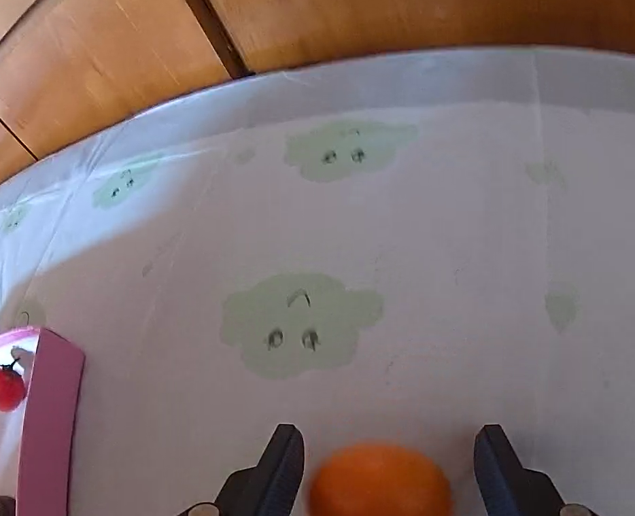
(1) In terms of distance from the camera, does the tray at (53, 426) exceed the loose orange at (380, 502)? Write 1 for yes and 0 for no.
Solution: 1
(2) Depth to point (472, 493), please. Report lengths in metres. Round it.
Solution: 0.10m
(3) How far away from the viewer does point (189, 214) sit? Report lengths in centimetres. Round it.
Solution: 22cm
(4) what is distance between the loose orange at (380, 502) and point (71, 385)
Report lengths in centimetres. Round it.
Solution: 17cm
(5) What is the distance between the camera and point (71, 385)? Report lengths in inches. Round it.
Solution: 7in
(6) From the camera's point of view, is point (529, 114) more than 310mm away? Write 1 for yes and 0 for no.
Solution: 0
